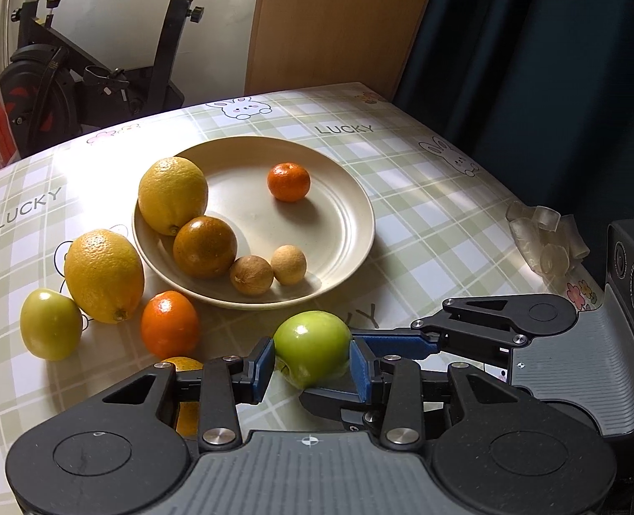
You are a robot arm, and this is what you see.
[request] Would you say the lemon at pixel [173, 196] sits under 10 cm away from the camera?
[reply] No.
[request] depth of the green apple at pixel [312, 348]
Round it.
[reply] 14 cm.
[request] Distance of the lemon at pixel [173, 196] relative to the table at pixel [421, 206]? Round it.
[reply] 25 cm.
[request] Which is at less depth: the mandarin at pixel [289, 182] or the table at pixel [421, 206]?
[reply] The mandarin.
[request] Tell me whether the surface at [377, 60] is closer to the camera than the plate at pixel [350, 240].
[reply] No.
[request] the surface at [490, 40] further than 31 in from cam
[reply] No.
